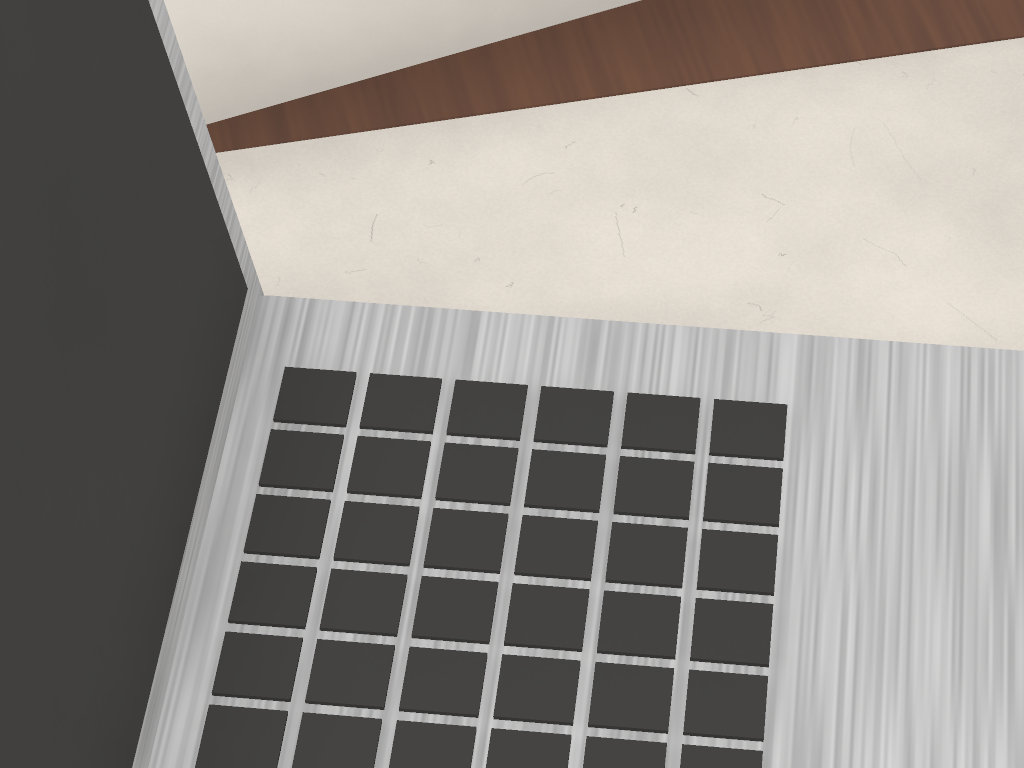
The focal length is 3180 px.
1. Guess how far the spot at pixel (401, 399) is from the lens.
27.4 inches
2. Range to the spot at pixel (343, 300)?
29.0 inches
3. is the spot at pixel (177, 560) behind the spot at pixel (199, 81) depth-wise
no
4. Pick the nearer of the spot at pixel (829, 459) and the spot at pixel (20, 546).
the spot at pixel (20, 546)
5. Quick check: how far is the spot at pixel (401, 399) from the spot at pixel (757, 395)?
3.1 inches
